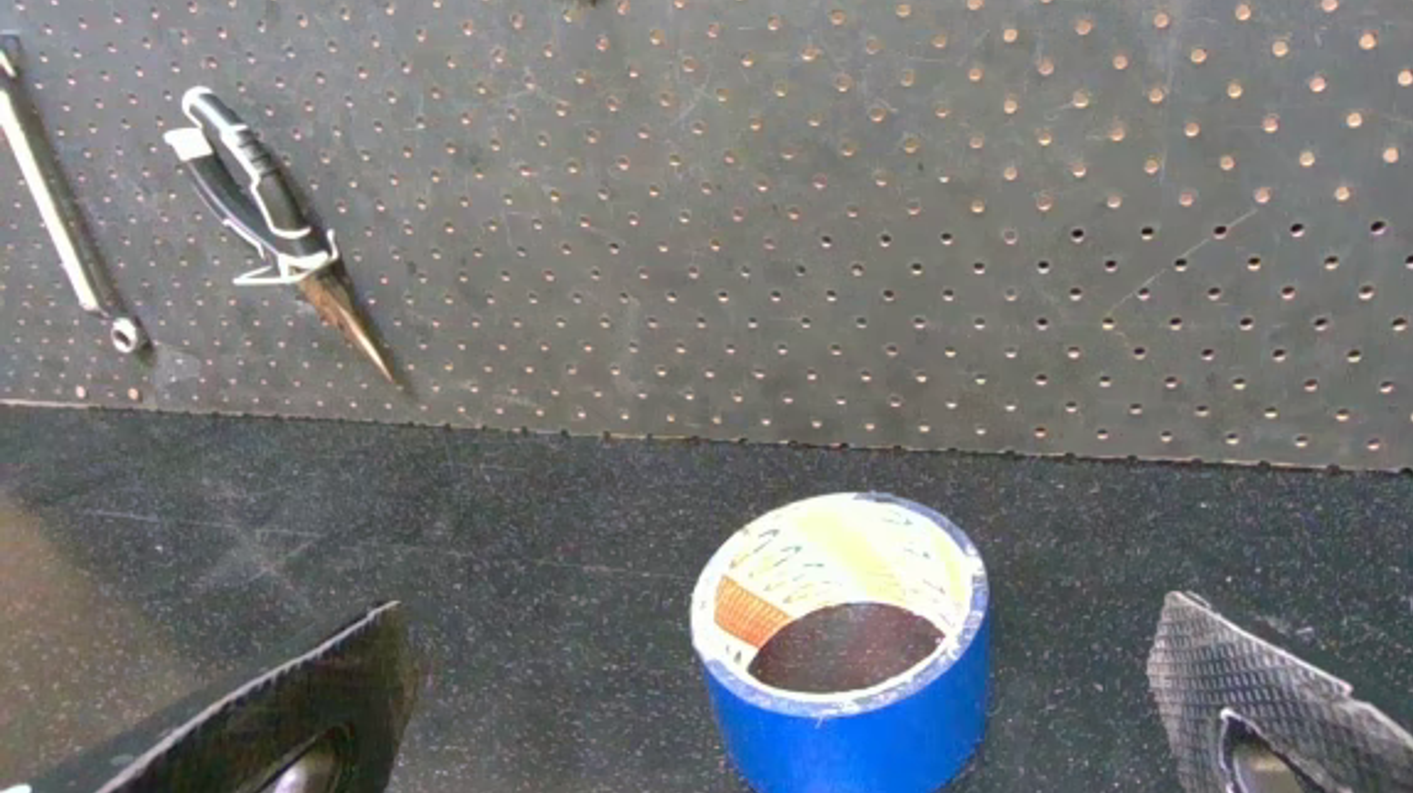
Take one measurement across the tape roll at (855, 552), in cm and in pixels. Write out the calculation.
Physical size ≈ 8.3 cm
Edge pixels: (695, 644), (988, 644)
Size in the image = 988 - 695 = 293 px
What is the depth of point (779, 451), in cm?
38.8
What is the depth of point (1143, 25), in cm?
27.6
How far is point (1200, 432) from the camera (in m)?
0.34
